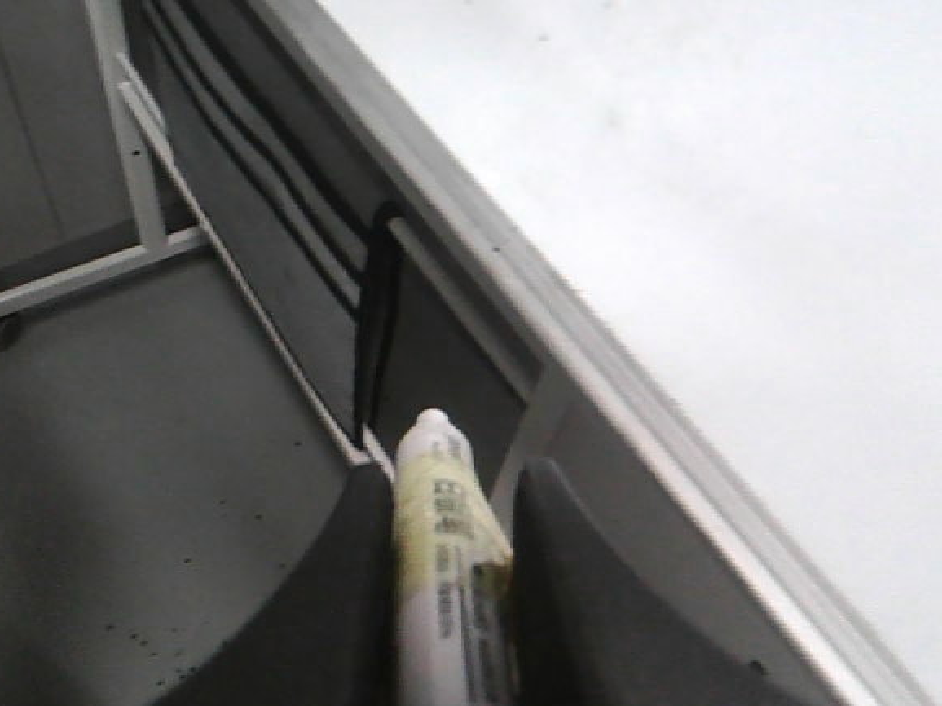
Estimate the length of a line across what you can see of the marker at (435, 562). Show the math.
Physical size ≈ 1.3 cm
Endpoints: (395, 562), (510, 562)
Size in the image = 510 - 395 = 115 px
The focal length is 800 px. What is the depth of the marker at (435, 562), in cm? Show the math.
Distance = focal length * physical size / size in the image = 800 * 1.3 / 115 = 9.0 cm
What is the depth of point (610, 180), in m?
0.276
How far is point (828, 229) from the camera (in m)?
0.241
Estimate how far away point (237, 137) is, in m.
0.614
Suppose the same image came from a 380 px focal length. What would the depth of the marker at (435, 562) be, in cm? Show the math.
Distance = focal length * physical size / size in the image = 380 * 1.3 / 115 = 4.3 cm
